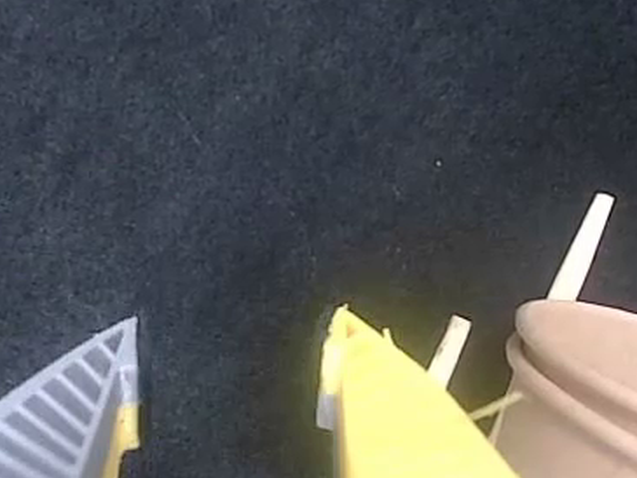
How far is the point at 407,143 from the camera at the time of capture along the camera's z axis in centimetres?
17.2

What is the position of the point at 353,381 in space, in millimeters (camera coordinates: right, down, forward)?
(5, 21, 117)

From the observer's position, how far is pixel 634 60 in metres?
0.180

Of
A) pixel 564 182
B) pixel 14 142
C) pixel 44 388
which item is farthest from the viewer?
pixel 564 182

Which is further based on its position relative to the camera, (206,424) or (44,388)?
(206,424)

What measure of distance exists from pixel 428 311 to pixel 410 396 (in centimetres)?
6.5

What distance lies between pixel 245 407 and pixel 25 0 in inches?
3.78

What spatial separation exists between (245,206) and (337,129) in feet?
0.083

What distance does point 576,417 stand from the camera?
0.408 ft

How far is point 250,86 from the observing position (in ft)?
0.540

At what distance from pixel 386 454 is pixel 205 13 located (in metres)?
0.100

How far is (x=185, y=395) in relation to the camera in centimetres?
16.8

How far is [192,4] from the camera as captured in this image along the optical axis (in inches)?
6.31

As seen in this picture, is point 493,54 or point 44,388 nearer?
point 44,388

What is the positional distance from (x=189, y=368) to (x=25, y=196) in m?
0.050

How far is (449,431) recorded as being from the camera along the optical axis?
10.6cm

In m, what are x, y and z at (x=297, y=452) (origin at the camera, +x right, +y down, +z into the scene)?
(-0.005, 0.047, 0.174)

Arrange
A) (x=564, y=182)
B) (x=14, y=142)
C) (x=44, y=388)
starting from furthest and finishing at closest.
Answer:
(x=564, y=182), (x=14, y=142), (x=44, y=388)

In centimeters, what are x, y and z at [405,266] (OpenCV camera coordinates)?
(1.9, 0.6, 17.5)

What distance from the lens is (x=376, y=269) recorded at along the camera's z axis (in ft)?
0.571

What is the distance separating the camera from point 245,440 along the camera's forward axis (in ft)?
0.564

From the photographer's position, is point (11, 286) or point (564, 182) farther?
point (564, 182)

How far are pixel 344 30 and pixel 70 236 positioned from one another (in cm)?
7.1
